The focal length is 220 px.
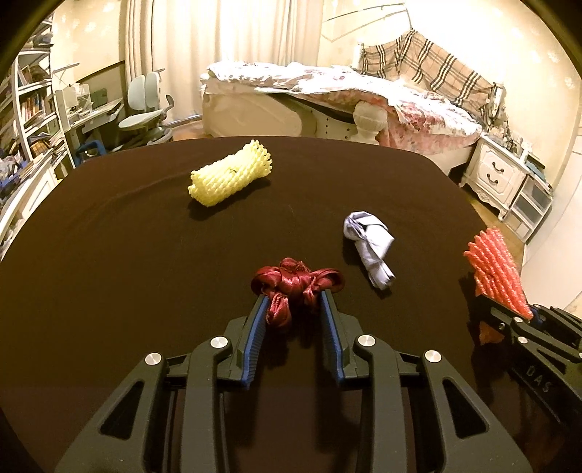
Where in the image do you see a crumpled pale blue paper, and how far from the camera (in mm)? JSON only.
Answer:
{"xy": [371, 251], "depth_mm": 155}

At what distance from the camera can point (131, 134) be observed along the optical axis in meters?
1.724

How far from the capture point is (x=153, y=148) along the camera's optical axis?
1.028ft

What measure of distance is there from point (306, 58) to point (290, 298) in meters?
3.328

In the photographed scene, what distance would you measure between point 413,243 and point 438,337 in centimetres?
9.1

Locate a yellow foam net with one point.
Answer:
(231, 178)

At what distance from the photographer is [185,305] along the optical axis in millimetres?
135

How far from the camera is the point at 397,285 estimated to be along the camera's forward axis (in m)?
0.155

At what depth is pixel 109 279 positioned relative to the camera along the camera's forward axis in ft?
0.457

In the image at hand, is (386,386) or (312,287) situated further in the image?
(312,287)

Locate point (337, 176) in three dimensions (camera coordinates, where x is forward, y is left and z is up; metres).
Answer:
(0.255, -0.053, 0.081)

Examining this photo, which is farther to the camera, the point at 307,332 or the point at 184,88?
the point at 184,88

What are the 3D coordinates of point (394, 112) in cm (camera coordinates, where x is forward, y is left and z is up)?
(46.6, -26.8, 34.6)

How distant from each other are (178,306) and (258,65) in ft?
6.379

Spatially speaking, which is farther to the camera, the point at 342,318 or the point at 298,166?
the point at 298,166

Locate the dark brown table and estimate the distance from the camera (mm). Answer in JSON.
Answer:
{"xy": [127, 254], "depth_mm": 158}

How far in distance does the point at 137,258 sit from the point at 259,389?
0.143 meters

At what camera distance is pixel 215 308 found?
136 millimetres

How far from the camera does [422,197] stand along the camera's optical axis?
24.1cm

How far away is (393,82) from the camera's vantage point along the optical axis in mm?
1645

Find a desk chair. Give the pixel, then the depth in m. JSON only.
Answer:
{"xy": [149, 116], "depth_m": 1.423}
